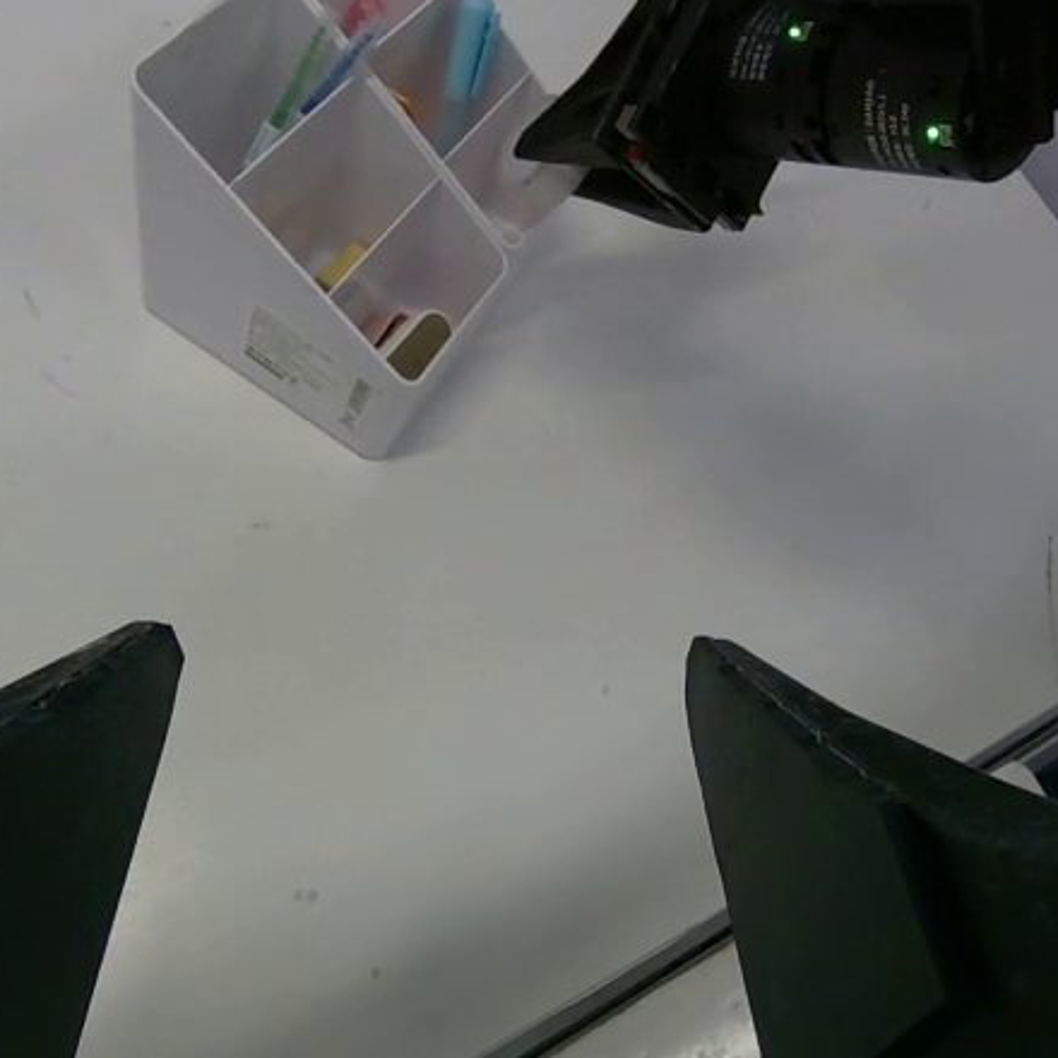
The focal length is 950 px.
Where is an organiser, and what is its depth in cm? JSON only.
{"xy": [323, 301], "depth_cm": 37.6}
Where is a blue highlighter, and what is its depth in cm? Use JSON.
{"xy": [477, 37], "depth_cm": 44.4}
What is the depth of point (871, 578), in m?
0.520
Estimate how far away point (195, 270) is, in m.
0.404
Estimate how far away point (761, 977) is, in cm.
11.3
